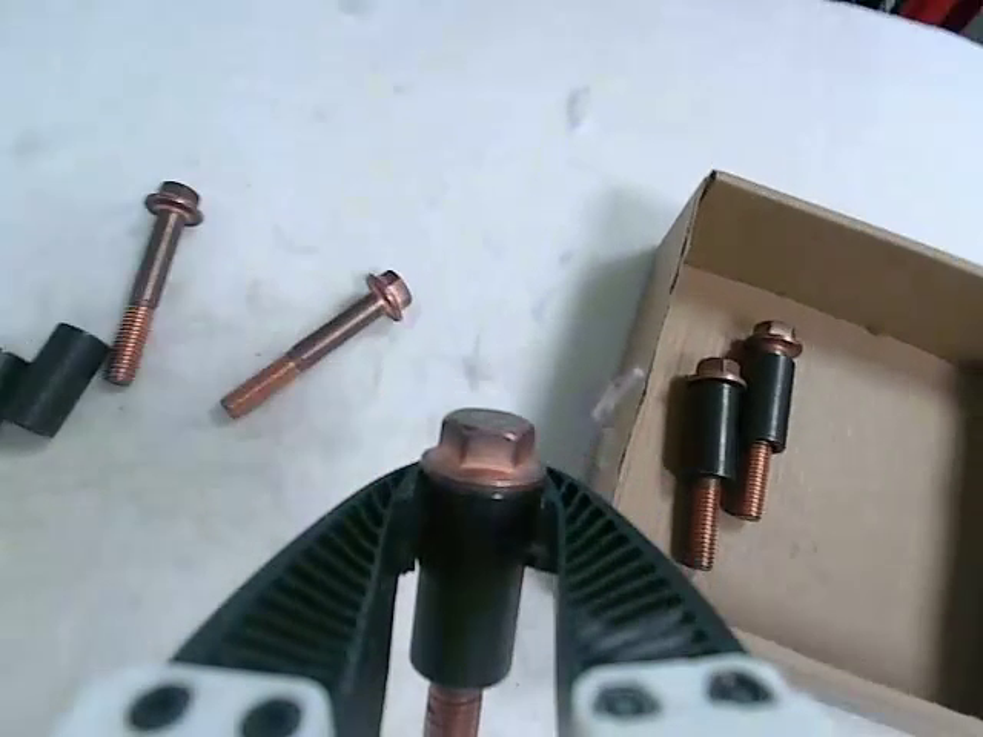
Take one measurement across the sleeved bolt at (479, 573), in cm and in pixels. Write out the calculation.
True size ≈ 1.9 cm
Edge pixels: (419, 571), (523, 576)
Size in pixels = √((523 - 419)² + (576 - 571)²) = 104 px
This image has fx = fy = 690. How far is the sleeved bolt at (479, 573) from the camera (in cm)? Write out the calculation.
Distance = focal length · true size / size in pixels = 690 · 1.9 / 104 = 12.6 cm
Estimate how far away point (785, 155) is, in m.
0.312
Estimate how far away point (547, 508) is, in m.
0.121
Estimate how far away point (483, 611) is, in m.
0.122
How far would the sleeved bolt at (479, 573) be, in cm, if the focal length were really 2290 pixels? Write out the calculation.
Distance = focal length · true size / size in pixels = 2290 · 1.9 / 104 = 41.8 cm
